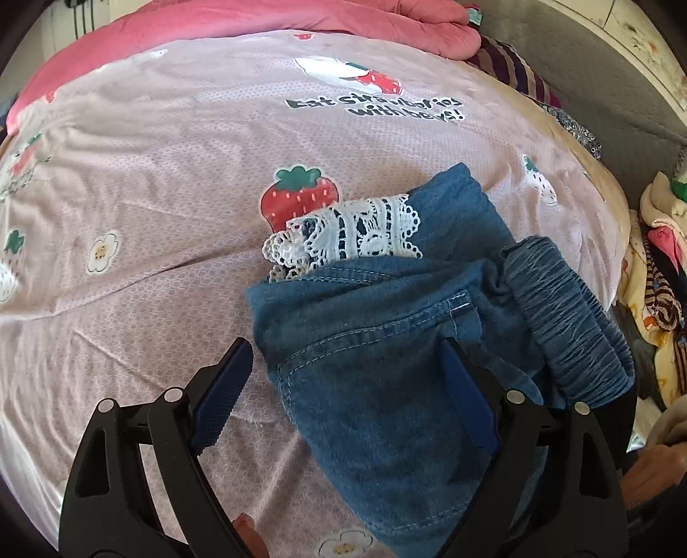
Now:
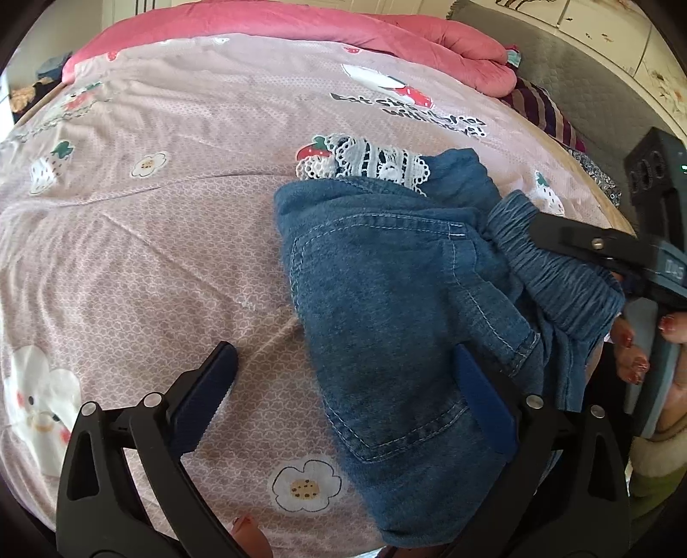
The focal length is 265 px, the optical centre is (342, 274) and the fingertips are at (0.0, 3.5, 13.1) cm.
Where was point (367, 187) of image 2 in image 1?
[348, 278]
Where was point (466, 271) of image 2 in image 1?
[471, 349]
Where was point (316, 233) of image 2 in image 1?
[299, 362]
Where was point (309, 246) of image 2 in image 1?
[294, 376]
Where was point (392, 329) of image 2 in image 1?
[388, 448]
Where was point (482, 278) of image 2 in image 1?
[490, 352]
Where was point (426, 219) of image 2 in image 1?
[419, 313]
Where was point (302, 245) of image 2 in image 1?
[287, 375]
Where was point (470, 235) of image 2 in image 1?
[476, 301]
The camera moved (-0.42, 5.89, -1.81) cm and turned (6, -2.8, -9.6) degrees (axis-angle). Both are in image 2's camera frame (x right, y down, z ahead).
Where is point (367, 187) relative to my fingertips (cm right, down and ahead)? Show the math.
Same point in image 1: (348, 278)
Lens distortion: small
With the camera's turn undone = (348, 278) rotated by (-6, 2.8, 9.6) degrees = (358, 308)
Parallax in y = 308 - 187 = 121 px
Pixels from centre = 308 - 274 = 34 px
Depth = (focal length · move down - pixels from centre · move ahead) / parallax = (265 · 5.89 - 34 · (-1.81)) / 121 = (1560.85 - (-61.54)) / 121 = 1622.39 / 121 = 13.4 cm
Right of the camera ≈ 1.3 cm
Down from the camera ≈ -4.6 cm
Offset = (right, down, depth) - fingertips = (1.3, -4.6, 13.4) - (0.0, 3.5, 13.1) = (1.3, -8.1, 0.3) cm
Is that point where the fingertips would close? no
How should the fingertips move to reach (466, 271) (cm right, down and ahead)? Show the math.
Same point in image 1: (471, 349)
Lens distortion: too large to triangulate
Depth ≈ 11.8 cm
Right of the camera ≈ 6.0 cm
Down from the camera ≈ -0.1 cm
Offset = (right, down, depth) - fingertips = (6.0, -0.1, 11.8) - (0.0, 3.5, 13.1) = (6.0, -3.6, -1.3) cm
Is that point where the fingertips would close? no
